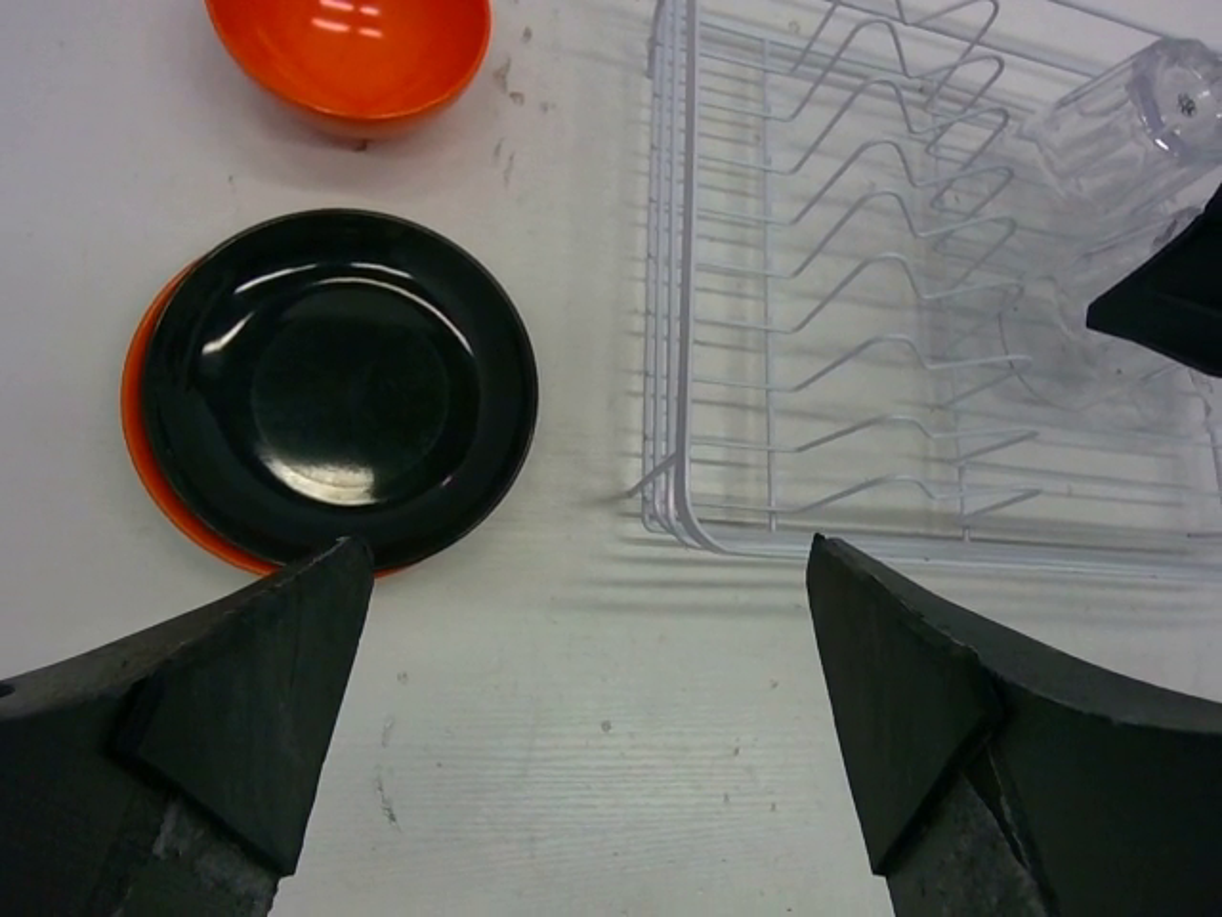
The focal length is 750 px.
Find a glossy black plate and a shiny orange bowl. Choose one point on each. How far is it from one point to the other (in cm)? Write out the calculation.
Glossy black plate: at (335, 392), depth ≈ 30.5 cm
Shiny orange bowl: at (346, 58), depth ≈ 33.4 cm
Gap across the image ≈ 15.4 cm
Depth gap = 33.4 − 30.5 = 2.9 cm
Straight-line distance = √(gap across the image² + depth gap²) = √(15.4² + 2.9²) = 15.7 cm
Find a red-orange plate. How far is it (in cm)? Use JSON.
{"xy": [151, 488], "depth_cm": 27.1}
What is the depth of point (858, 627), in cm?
12.0
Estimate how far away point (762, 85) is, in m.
0.422
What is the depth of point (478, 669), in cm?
32.5
